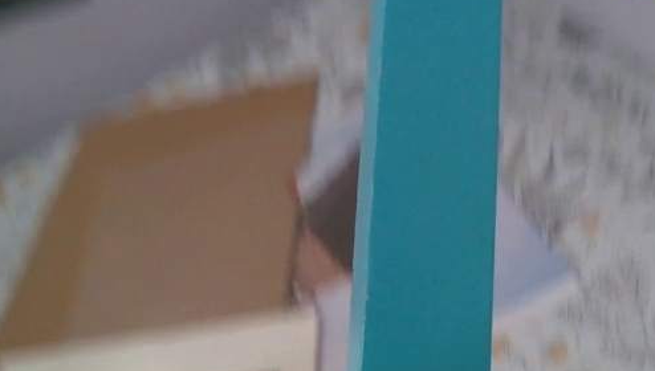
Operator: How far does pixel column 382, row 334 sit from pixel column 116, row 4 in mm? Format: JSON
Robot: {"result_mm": 735}
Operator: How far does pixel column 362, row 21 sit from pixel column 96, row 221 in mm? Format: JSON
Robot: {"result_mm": 390}
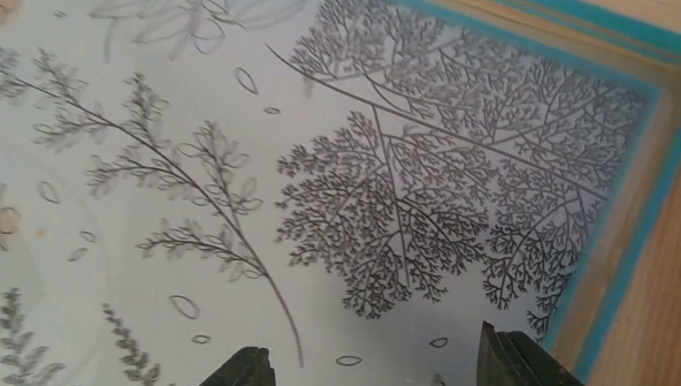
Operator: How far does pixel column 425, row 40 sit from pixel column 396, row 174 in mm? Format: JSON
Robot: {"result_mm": 35}
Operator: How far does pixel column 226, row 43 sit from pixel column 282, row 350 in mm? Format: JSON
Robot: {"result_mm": 81}
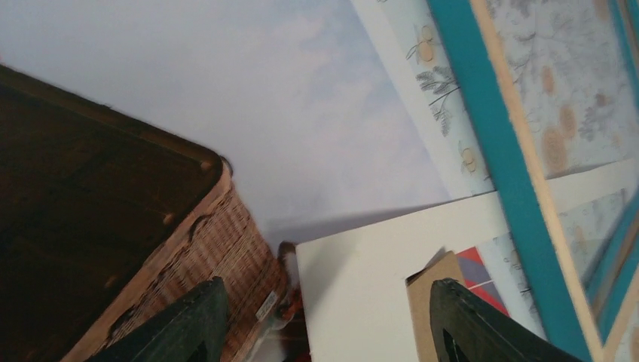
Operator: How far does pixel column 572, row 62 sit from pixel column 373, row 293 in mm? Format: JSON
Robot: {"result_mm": 285}
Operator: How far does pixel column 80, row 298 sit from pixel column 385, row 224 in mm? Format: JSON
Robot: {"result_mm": 103}
